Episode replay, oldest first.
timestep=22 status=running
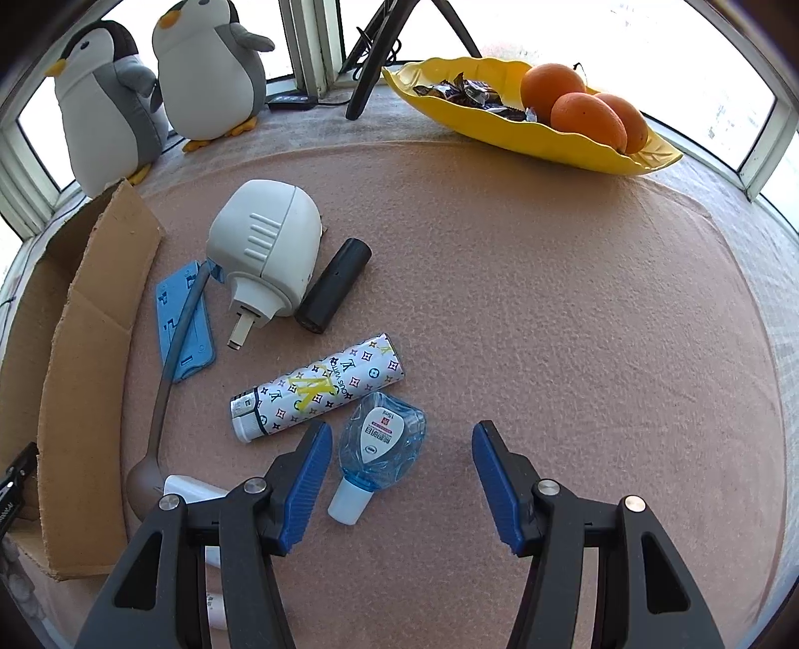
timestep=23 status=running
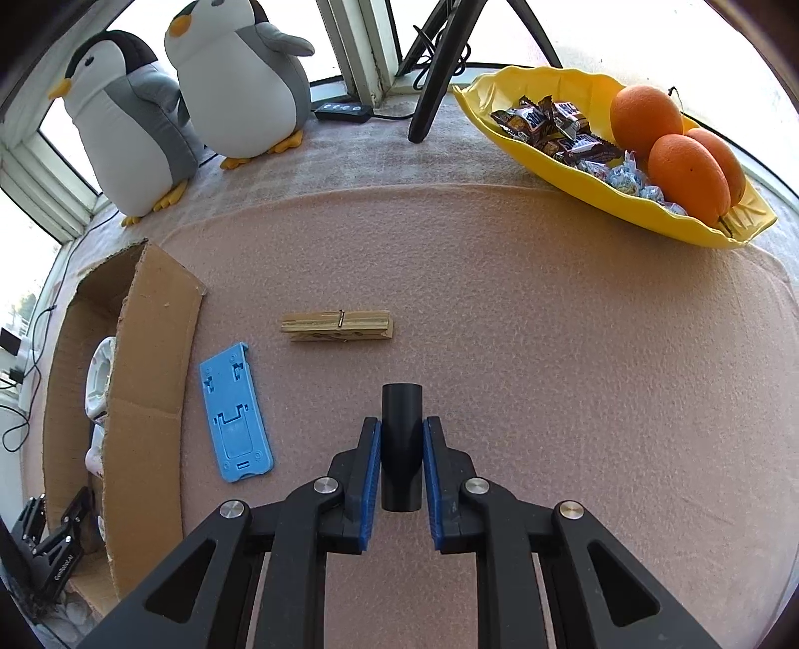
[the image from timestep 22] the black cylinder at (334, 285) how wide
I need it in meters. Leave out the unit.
0.016
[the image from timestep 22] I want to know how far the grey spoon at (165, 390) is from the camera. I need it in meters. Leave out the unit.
0.133
